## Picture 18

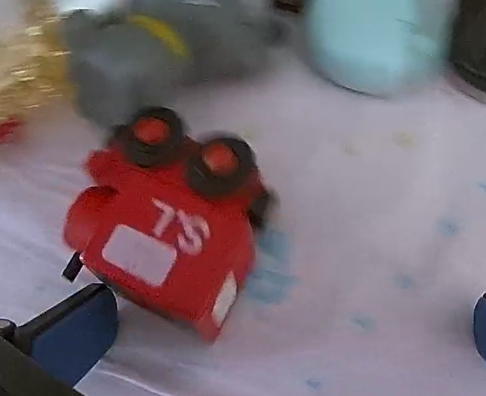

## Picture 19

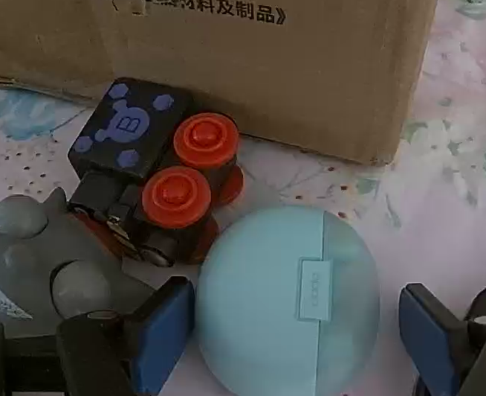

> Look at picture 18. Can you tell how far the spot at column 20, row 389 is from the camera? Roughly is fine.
Its depth is about 71 mm.
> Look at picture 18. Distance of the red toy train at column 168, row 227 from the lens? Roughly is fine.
The depth is 132 mm.
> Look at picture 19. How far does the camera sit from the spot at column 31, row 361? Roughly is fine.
Roughly 89 mm.
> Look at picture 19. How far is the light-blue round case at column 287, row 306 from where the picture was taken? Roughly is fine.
That's 128 mm.
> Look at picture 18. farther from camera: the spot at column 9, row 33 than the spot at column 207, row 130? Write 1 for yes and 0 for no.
0
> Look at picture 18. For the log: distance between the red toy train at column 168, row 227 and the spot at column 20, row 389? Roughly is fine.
roughly 66 mm
